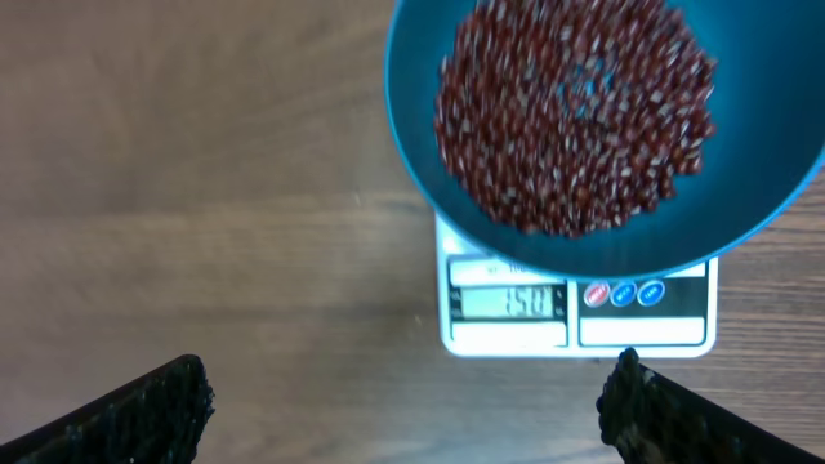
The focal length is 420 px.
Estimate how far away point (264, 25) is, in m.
0.292
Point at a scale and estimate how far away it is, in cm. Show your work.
Location: (520, 313)
Edges: (438, 285), (715, 292)
Size in the image = sqrt((715 - 438)^2 + (292 - 285)^2) = 277 px
Physical size ≈ 15.3 cm
Distance = focal length * physical size / size in the image = 420 * 15.3 / 277 = 23.2 cm
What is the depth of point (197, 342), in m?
0.300
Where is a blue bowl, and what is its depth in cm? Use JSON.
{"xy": [763, 36], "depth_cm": 17.4}
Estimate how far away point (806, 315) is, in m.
0.236
